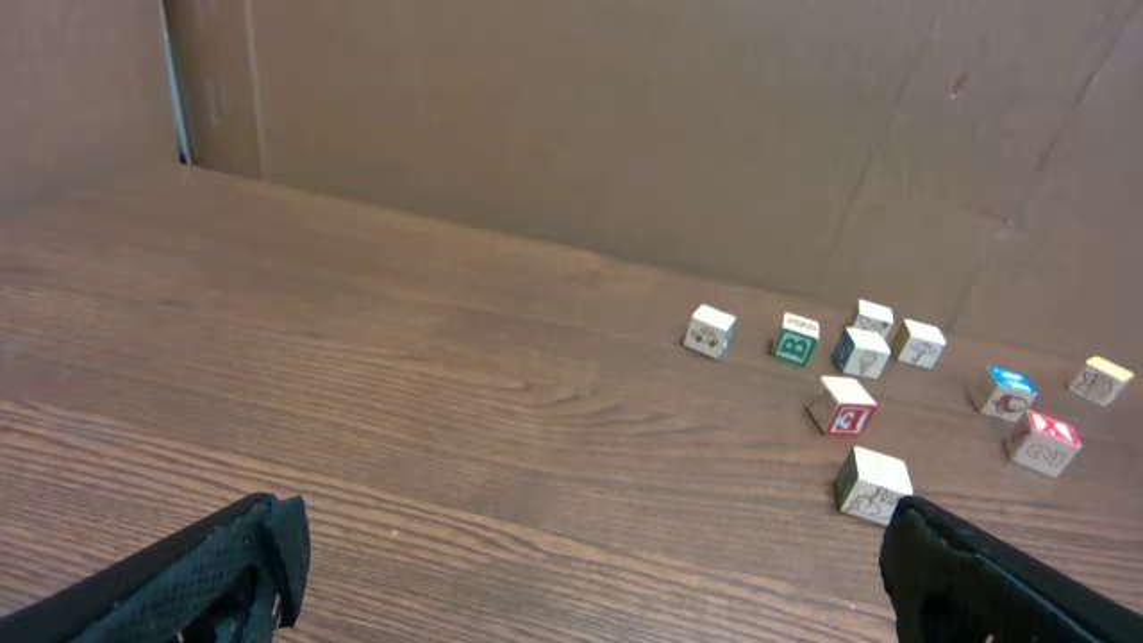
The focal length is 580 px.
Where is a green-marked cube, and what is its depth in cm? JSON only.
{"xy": [795, 345], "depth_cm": 47.9}
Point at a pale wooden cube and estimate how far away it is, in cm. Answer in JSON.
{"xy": [876, 484], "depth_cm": 32.4}
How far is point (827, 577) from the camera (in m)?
0.30
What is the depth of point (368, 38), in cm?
59.2
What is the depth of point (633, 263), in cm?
61.8
